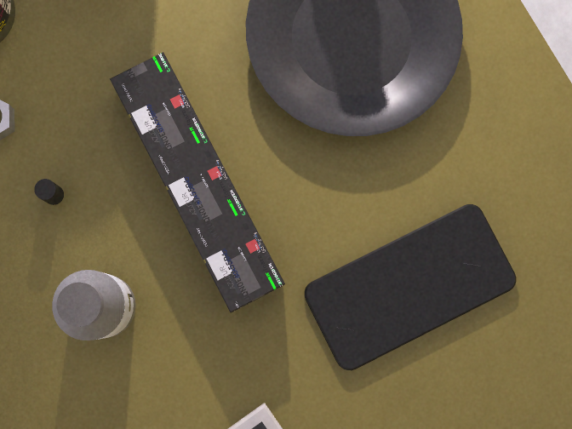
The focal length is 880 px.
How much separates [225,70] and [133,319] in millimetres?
217

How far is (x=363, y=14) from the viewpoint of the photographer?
73.1cm

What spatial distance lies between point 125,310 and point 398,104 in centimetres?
27.3

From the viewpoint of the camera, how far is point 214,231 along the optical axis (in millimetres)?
671

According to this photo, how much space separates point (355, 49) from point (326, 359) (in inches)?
10.01

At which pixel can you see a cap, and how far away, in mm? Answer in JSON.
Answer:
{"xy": [48, 191], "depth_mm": 674}

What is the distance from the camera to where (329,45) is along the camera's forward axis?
727 mm

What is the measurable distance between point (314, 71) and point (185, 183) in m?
0.146

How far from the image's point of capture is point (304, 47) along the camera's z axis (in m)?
0.726

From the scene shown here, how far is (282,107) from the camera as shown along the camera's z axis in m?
0.701

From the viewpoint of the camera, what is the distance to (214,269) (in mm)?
667

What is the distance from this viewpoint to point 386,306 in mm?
700

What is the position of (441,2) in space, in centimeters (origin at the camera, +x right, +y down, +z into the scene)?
(12.7, -17.3, 72.2)

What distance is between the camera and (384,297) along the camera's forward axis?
0.701 meters

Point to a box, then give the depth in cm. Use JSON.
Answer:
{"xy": [197, 182], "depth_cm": 67.4}

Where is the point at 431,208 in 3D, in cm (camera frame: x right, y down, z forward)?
(11.9, -0.4, 71.9)

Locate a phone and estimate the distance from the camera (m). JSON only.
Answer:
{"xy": [409, 287], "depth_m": 0.703}
